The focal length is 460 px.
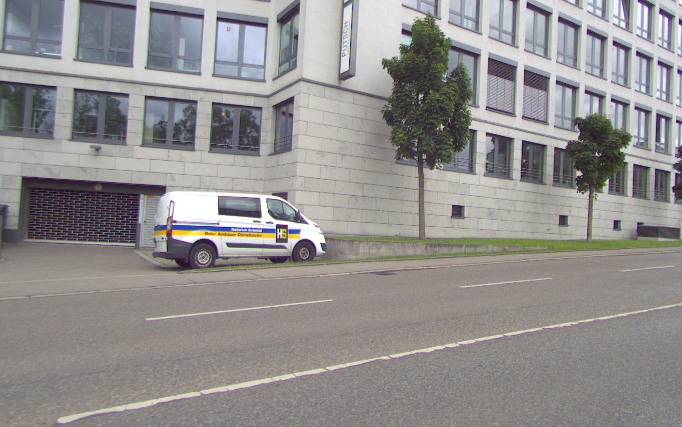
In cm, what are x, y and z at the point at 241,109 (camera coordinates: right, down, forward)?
(-473, -473, 2175)

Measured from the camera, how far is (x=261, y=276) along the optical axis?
10.4 metres

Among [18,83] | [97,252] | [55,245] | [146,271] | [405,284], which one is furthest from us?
[18,83]

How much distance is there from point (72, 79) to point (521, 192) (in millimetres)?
21341

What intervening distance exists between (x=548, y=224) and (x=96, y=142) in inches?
882

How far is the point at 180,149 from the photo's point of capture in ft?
62.1

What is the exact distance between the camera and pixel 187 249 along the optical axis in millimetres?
11637

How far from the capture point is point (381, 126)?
63.2 ft

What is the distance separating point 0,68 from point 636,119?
119 ft

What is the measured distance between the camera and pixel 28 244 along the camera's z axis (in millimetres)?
16258

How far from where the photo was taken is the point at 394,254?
14634 mm

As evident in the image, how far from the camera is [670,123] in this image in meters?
32.8

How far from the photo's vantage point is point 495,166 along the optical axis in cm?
2452

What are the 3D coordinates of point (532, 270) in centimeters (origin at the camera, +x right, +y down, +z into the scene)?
(470, 133, 1161)

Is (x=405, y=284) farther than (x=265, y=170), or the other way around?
(x=265, y=170)

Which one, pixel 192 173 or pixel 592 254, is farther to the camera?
pixel 192 173

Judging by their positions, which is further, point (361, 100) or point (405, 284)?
point (361, 100)

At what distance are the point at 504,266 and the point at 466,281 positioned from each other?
322cm

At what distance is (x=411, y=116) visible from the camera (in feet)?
54.2

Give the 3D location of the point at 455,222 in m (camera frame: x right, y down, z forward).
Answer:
(5.28, 0.39, 21.73)

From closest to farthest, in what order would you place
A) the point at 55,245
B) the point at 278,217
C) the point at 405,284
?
the point at 405,284
the point at 278,217
the point at 55,245

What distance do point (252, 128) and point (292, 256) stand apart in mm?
9417

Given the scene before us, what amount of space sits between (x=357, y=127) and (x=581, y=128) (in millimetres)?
12039
